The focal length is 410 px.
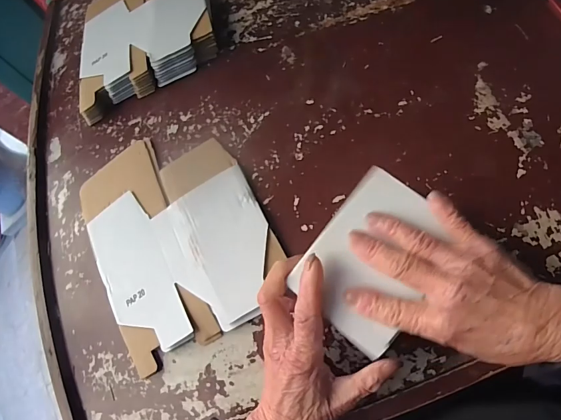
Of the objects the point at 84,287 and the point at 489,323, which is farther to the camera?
the point at 84,287

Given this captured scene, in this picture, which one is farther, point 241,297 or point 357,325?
point 241,297

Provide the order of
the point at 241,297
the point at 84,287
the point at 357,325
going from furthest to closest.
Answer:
the point at 84,287 > the point at 241,297 > the point at 357,325

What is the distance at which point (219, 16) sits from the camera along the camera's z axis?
534 millimetres

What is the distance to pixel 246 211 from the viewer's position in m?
0.412

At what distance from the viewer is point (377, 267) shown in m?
0.275

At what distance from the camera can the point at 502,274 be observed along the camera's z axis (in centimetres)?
23.3

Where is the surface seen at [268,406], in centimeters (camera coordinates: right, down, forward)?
(-1.6, 15.6, 30.4)

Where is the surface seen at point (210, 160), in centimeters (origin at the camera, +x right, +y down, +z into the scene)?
(-7.9, -5.6, 45.0)

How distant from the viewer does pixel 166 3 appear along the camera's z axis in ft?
1.699

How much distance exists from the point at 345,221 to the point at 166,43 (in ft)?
1.142

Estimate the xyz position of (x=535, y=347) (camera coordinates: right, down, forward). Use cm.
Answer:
(15.6, 8.5, 20.9)

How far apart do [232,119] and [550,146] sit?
1.150ft

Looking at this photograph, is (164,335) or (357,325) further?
(164,335)

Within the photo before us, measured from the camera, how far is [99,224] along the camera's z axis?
463mm

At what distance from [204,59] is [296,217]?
0.256 m

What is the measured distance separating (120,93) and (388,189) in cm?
39.7

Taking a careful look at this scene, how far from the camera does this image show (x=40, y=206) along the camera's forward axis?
50.6cm

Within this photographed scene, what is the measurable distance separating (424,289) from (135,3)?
577 mm

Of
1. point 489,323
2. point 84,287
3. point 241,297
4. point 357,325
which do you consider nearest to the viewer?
point 489,323

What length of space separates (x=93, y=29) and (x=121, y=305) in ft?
1.407

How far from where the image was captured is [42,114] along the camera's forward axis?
1.860ft

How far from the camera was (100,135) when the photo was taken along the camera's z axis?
0.518 metres
